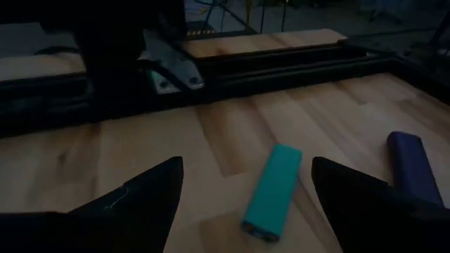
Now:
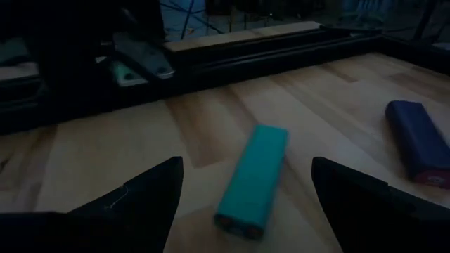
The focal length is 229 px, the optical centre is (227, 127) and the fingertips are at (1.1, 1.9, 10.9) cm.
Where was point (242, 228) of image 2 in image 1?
[262, 233]
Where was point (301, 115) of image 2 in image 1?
[313, 134]
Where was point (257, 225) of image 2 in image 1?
[275, 233]
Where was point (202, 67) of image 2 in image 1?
[228, 78]
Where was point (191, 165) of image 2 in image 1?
[219, 173]
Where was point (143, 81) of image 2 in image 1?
[177, 90]
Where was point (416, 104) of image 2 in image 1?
[415, 137]
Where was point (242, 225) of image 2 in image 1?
[262, 231]
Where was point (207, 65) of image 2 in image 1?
[232, 76]
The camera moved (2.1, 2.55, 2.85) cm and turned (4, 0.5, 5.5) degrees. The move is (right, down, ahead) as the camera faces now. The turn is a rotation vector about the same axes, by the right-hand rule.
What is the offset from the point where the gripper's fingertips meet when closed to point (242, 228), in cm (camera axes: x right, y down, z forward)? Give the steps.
Match in image 1: (262, 233)
Lens distortion: small
Corrected for the turn = (262, 233) rotated by (-4, -0.5, -5.5) degrees = (272, 249)
Shift in x = 272 − 242 = 30 px
Pixels from centre = 272 − 227 = 45 px
Depth = (focal length × move right − pixels from centre × move ahead) / shift = (229 × 2.1 − 45 × 2.85) / 30 = (480.9 − 128.25) / 30 = 352.65 / 30 = 11.8 cm
Right of the camera = (x − centre x) × depth / focal length = (242 − 227) × 11.8 / 229 = 0.8 cm
Down from the camera = (y − centre y) × depth / focal length = (228 − 127) × 11.8 / 229 = 5.2 cm
From the fingertips = (right, down, depth) − fingertips = (0.8, 5.2, 11.8) − (1.1, 1.9, 10.9) = (-0.3, 3.3, 0.9) cm
Between the fingers? no
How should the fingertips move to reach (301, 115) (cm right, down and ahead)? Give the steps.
Match in image 1: (313, 134)
Lens distortion: small
Corrected for the turn = (313, 134) rotated by (-4, -0.5, -5.5) degrees = (312, 142)
Shift in y = 142 − 115 = 27 px
Pixels from centre = 142 − 127 = 15 px
Depth = (focal length × move down − pixels from centre × move ahead) / shift = (229 × 2.55 − 15 × 2.85) / 27 = (583.95 − 42.75) / 27 = 541.2 / 27 = 20.0 cm
Right of the camera = (x − centre x) × depth / focal length = (301 − 227) × 20.0 / 229 = 6.5 cm
Down from the camera = (y − centre y) × depth / focal length = (115 − 127) × 20.0 / 229 = -1.0 cm
From the fingertips = (right, down, depth) − fingertips = (6.5, -1.0, 20.0) − (1.1, 1.9, 10.9) = (5.4, -2.9, 9.1) cm
Between the fingers? no
